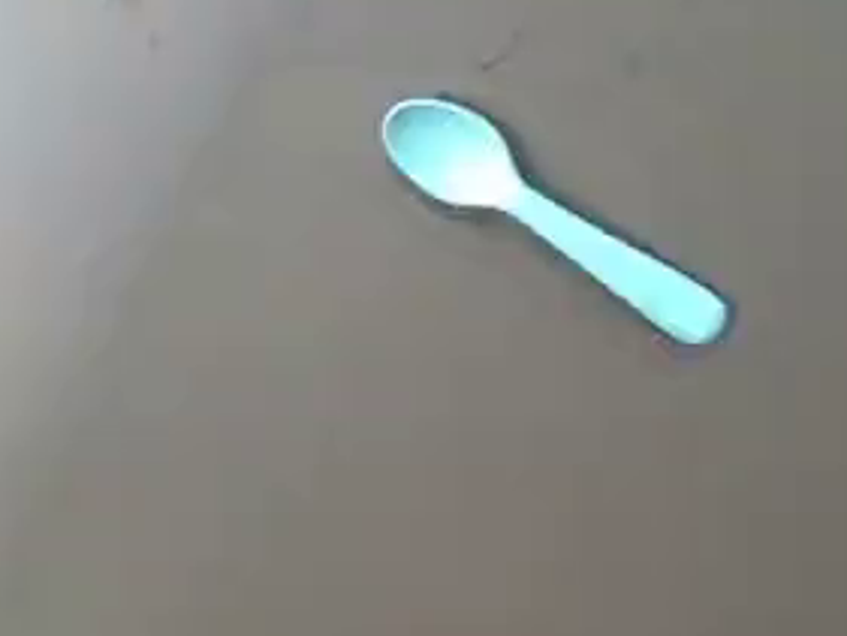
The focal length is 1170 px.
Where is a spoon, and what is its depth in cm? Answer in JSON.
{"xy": [553, 227], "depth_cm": 45.3}
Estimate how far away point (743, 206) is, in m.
0.447
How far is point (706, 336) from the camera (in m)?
0.471
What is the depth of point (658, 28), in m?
0.416
